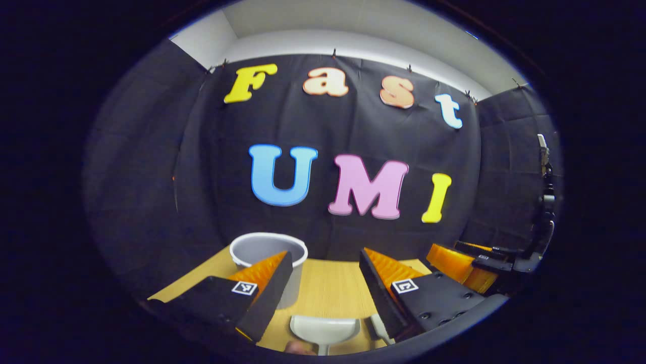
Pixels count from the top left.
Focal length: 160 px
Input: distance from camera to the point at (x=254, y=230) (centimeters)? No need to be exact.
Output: 54 centimetres.
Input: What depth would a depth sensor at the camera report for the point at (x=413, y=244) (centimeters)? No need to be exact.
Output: 51 centimetres.
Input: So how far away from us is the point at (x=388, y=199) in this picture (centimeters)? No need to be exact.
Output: 50 centimetres.
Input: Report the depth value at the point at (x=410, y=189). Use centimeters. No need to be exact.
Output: 50 centimetres.
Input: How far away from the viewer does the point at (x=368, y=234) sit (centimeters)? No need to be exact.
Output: 52 centimetres.
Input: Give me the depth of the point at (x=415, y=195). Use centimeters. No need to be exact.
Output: 50 centimetres.
